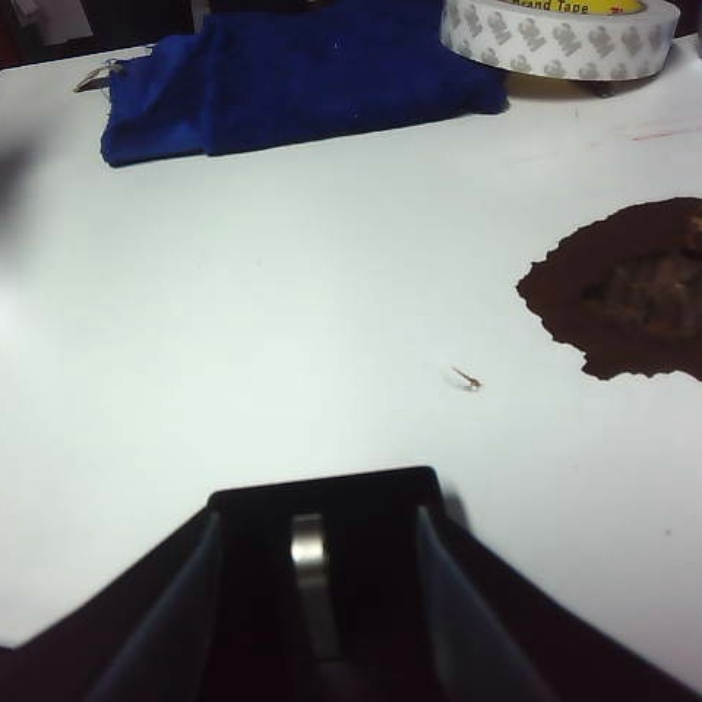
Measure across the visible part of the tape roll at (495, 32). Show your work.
Physical size ≈ 11.1 cm
Edge pixels: (442, 40), (672, 40)
Size in the image = 672 − 442 = 230 px
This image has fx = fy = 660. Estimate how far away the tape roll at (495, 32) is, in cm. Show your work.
Depth = focal length × physical size ÷ size in the image = 660 × 11.1 ÷ 230 = 31.9 cm
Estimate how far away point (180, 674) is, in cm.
8.9
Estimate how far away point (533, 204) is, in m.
0.262
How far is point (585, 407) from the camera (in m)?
0.182
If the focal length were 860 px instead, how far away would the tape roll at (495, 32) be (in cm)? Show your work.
Depth = focal length × physical size ÷ size in the image = 860 × 11.1 ÷ 230 = 41.5 cm
